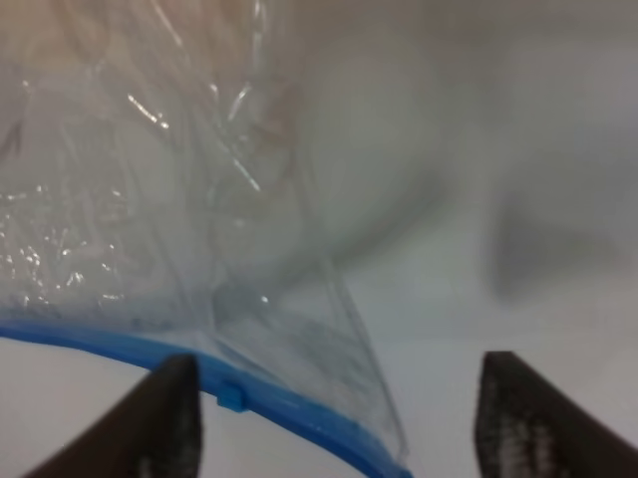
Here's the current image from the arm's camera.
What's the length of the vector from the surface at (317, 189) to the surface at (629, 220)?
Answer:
6.7 centimetres
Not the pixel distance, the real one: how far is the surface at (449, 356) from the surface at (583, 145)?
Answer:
5.4 centimetres
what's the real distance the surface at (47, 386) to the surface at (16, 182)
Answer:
7.4 centimetres
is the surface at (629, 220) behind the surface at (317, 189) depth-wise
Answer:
no
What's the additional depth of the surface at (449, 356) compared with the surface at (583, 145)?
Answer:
2.1 centimetres
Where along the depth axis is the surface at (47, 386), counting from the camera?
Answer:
22.0 centimetres
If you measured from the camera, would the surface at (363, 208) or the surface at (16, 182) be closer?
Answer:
the surface at (363, 208)
